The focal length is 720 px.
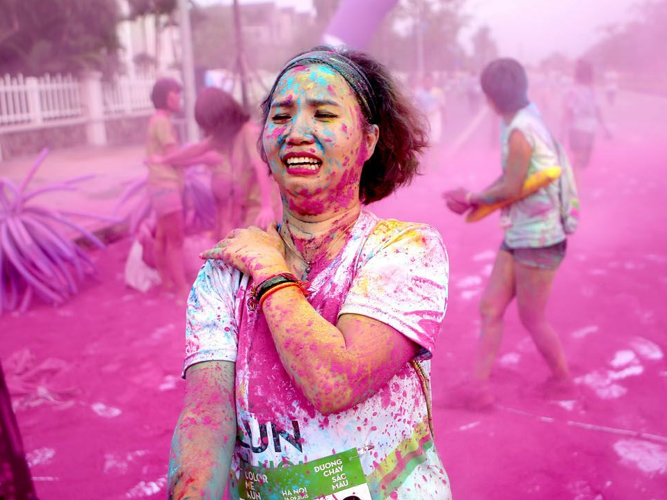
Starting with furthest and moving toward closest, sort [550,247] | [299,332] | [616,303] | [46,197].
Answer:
1. [46,197]
2. [616,303]
3. [550,247]
4. [299,332]

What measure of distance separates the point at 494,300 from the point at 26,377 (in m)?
3.02

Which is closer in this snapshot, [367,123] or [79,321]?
[367,123]

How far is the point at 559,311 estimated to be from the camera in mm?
5568

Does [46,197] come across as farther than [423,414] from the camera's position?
Yes

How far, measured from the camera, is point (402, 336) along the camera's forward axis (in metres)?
1.42

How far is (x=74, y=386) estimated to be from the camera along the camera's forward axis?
15.4 feet

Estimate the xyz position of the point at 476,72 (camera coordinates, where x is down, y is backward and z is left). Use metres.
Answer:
(-6.86, -27.08, -5.51)

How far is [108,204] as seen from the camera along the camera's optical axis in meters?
10.5

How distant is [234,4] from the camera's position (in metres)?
13.8

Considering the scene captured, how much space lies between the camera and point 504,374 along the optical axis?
14.5 feet

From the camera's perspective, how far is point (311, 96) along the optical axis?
5.04 ft

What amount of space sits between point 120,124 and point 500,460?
1797 centimetres

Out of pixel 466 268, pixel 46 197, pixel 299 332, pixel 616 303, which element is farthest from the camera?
pixel 46 197

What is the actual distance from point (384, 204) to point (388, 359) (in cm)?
858

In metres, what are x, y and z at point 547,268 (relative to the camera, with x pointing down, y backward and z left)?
(0.10, -3.78, -1.15)

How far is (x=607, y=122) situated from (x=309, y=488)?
2802cm

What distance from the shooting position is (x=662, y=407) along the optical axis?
389cm

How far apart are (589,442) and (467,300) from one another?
2441 mm

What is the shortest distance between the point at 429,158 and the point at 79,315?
1001 cm

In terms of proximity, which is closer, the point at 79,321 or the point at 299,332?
the point at 299,332

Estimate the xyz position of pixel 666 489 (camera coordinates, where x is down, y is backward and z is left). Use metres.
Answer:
(1.07, -3.13, -1.48)

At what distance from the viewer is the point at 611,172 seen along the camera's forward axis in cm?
1336
